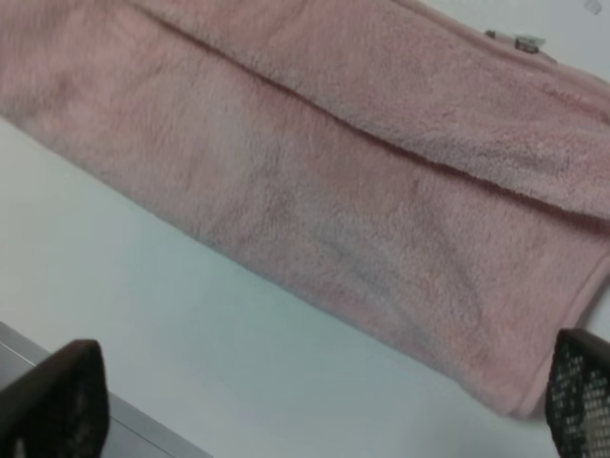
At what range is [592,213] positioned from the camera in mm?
230

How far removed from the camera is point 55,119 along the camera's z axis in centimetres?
31.0

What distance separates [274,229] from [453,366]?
106 mm

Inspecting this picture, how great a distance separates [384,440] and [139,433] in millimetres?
136

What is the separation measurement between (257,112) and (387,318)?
118 millimetres

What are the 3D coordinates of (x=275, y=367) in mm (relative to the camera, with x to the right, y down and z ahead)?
(-17, 74, 313)

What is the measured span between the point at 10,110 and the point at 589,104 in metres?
0.287

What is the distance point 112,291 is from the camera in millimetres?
325

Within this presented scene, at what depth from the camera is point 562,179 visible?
9.12 inches

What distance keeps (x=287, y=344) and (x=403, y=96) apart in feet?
0.469

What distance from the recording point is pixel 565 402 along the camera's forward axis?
0.105 metres

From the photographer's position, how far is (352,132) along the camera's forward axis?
27.5 cm

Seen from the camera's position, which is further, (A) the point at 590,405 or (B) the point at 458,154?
(B) the point at 458,154

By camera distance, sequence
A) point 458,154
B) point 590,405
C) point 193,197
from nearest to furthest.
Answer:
point 590,405 < point 458,154 < point 193,197

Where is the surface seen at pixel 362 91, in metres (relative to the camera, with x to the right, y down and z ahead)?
(0.024, -0.061, 0.256)

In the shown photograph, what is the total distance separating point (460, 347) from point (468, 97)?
0.110 metres

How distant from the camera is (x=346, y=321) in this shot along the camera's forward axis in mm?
300

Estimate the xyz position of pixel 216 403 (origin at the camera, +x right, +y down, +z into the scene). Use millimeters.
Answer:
(-50, 95, 321)

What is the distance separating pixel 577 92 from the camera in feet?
0.850

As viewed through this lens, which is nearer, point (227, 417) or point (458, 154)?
point (458, 154)

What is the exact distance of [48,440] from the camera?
88mm

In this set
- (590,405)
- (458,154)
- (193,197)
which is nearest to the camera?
(590,405)

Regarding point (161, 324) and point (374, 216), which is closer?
point (374, 216)
